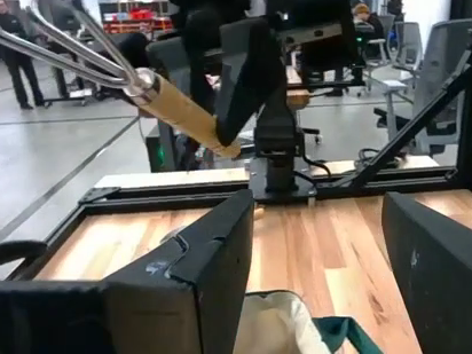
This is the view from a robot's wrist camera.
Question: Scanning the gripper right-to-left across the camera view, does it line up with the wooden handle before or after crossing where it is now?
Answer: After

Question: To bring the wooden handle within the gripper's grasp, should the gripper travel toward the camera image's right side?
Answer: No

